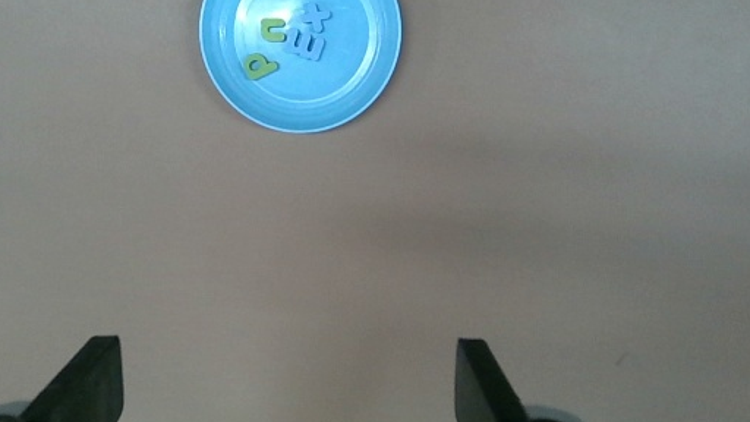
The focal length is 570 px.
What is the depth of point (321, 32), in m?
0.577
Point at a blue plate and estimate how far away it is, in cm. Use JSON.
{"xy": [301, 13], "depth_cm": 57.4}
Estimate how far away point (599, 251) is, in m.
0.625
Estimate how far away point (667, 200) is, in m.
0.615
